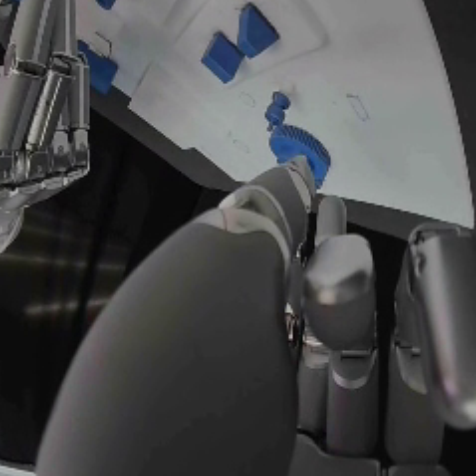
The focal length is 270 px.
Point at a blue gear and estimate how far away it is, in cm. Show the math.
Location: (285, 142)
Edges: (270, 133), (327, 167)
Size in pixels = sqrt((327 - 270)^2 + (167 - 133)^2) = 66 px
Actual size: about 5.6 cm
Distance = focal length * actual size / size in pixels = 270 * 5.6 / 66 = 22.9 cm
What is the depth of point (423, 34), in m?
0.085
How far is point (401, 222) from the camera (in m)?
0.262
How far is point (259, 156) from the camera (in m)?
0.317
